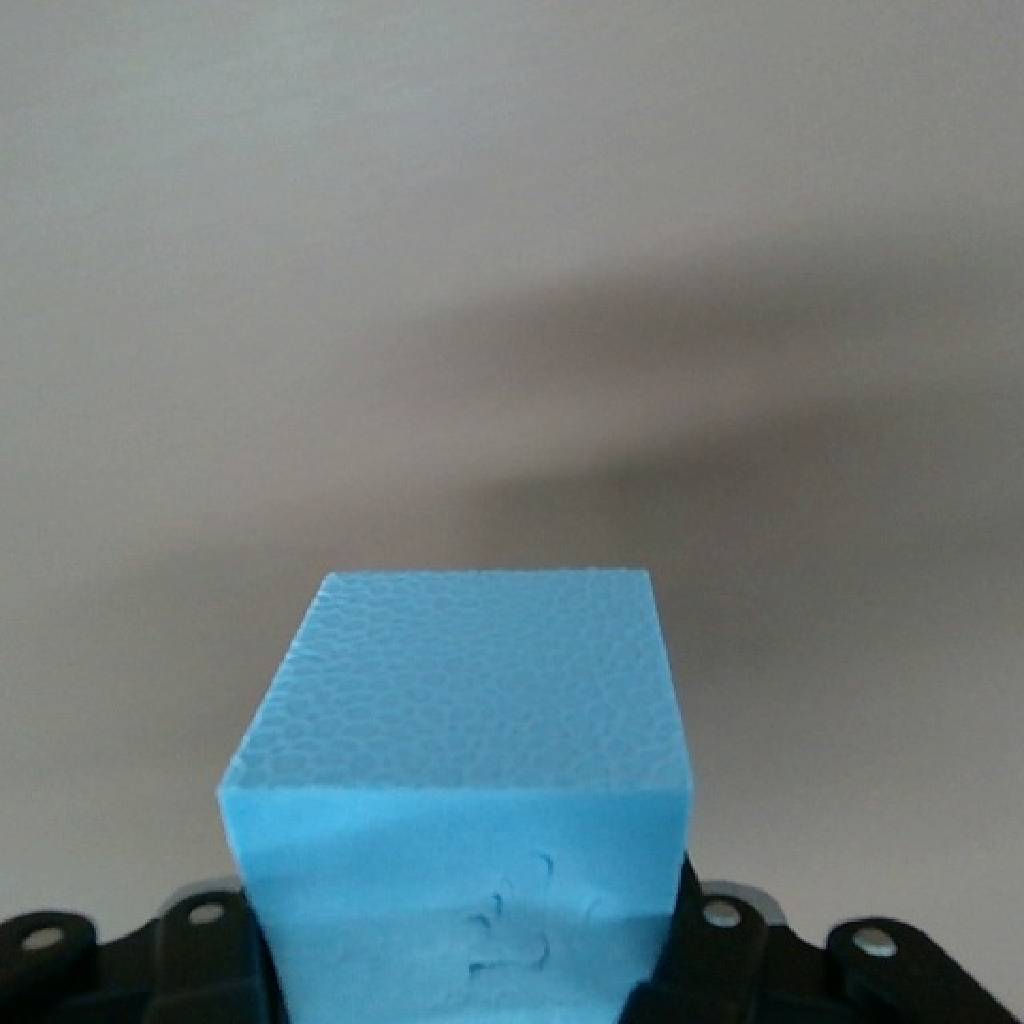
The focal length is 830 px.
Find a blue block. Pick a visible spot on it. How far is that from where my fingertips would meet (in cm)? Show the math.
Where the fingertips would meet: at (488, 833), depth ≈ 16.4 cm
Blue block: at (455, 788), depth ≈ 10.6 cm
Forward = object depth - fingertip depth = 10.6 - 16.4 = -5.8 cm
Right of the fingertips ≈ -0.1 cm
Down from the fingertips ≈ -2.8 cm
Total distance = √(forward² + right² + down²) = √((-5.8)² + (-0.1)² + (-2.8)²) = 6.4 cm
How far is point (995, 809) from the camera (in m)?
0.355
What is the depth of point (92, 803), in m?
0.357
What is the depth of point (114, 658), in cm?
32.5
